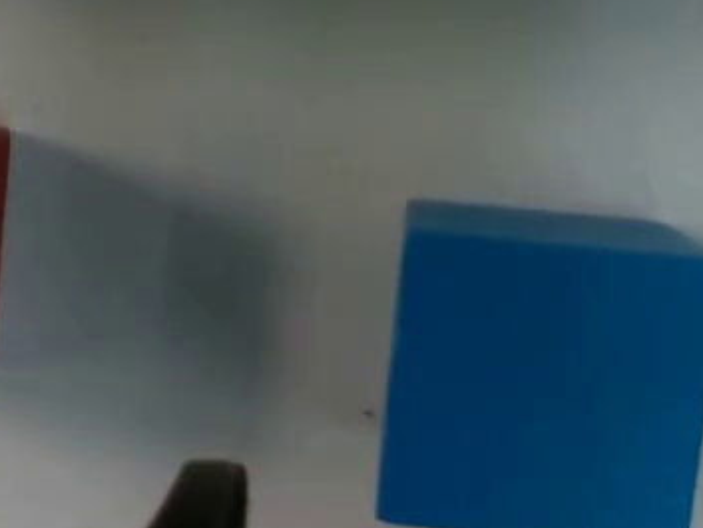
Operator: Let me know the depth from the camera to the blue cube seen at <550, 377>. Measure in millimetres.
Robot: about 195mm
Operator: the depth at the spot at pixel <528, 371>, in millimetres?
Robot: about 195mm
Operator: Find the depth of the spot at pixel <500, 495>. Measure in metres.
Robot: about 0.197m
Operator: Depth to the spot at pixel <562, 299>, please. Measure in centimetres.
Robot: about 19.3cm
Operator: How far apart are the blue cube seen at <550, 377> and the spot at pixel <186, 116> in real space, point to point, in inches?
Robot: about 3.7in
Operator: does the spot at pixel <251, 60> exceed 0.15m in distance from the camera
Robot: yes
